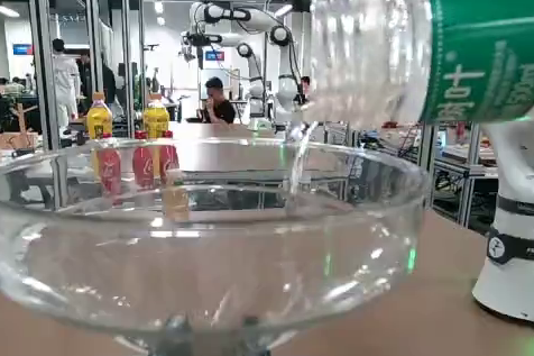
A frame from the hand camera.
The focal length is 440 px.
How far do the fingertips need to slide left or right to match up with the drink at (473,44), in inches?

right 4.9

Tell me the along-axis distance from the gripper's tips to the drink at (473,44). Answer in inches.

3.2

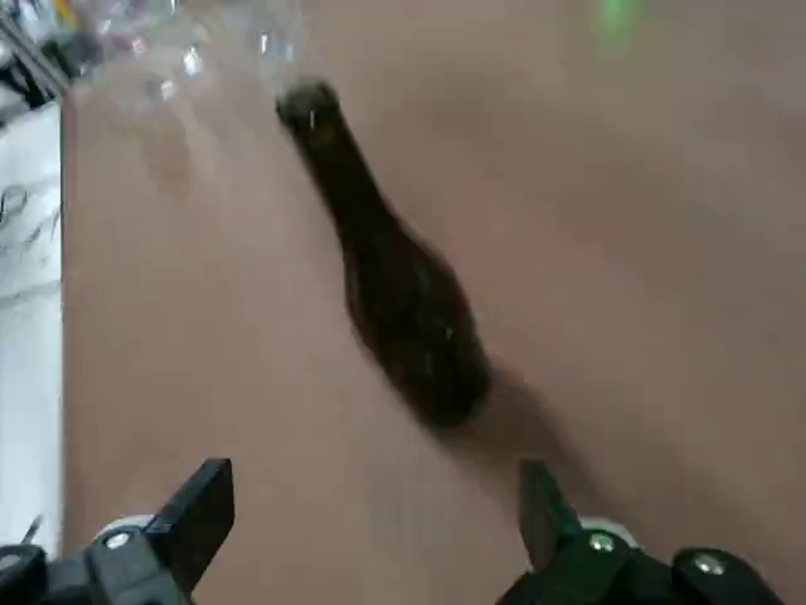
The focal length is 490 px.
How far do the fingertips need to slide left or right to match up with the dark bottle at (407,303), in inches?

right 0.3

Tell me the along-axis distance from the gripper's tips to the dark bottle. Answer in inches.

6.8

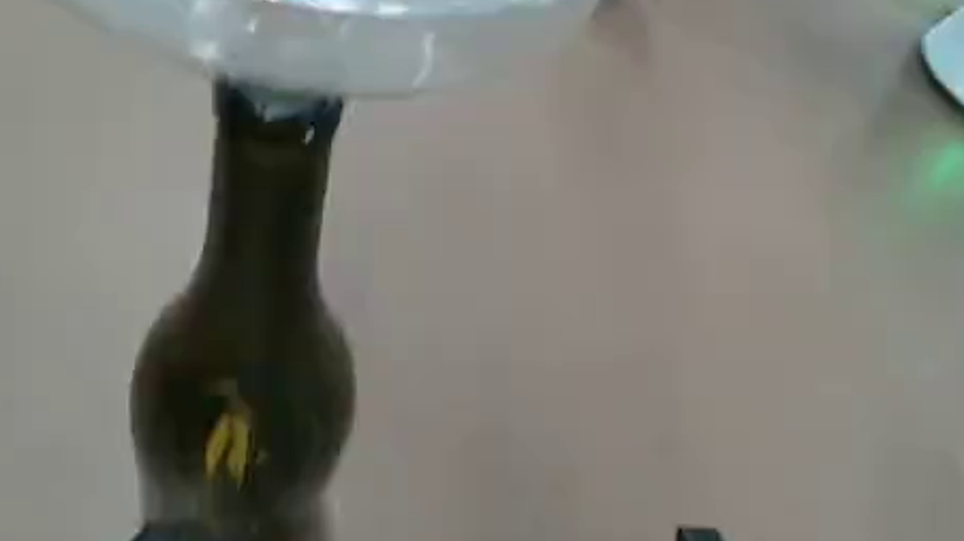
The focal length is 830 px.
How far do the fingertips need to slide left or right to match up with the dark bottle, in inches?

left 2.7

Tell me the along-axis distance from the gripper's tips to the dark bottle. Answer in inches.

4.1

